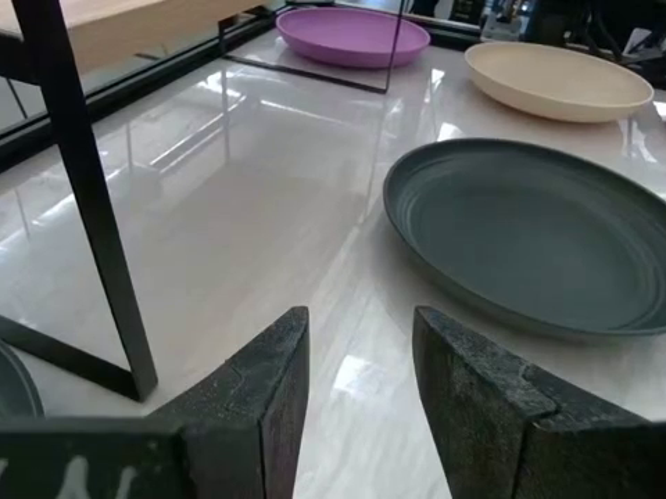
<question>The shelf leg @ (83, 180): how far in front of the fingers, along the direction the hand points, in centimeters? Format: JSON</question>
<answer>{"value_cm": 3.1}</answer>
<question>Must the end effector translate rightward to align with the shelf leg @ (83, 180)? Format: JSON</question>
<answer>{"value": false}</answer>
